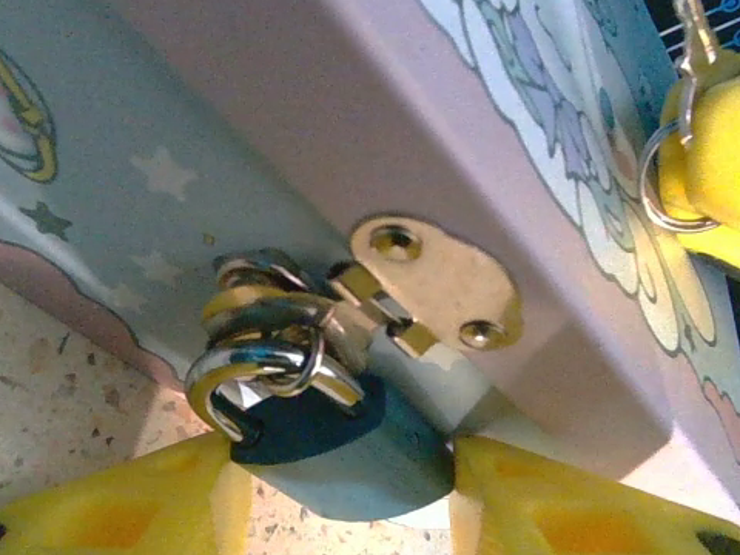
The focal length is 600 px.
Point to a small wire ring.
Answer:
(660, 170)

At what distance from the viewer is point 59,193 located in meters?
0.067

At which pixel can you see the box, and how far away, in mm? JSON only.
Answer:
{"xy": [309, 62], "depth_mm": 45}

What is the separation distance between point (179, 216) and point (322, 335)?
0.85 inches

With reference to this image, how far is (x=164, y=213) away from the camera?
67 millimetres

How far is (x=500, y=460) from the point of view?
0.082m

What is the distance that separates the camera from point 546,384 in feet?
0.230

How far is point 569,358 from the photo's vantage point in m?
0.066

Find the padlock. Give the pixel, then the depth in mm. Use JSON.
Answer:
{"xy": [316, 423], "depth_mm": 80}

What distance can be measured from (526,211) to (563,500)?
3.6cm

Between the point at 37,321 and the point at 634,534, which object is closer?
the point at 634,534

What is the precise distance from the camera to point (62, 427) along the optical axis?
90mm

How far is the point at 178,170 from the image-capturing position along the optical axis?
61 mm

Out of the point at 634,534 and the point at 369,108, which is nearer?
the point at 369,108

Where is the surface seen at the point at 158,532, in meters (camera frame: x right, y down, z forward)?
(-0.022, 0.027, 0.063)

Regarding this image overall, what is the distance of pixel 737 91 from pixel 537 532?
0.185 feet

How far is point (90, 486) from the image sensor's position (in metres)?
0.072

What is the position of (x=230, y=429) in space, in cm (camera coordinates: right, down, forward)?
(-1.9, 2.0, 8.0)

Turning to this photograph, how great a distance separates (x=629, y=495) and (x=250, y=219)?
5.5cm

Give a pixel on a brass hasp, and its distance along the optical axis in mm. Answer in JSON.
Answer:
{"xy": [438, 279], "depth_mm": 60}

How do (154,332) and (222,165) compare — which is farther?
(154,332)
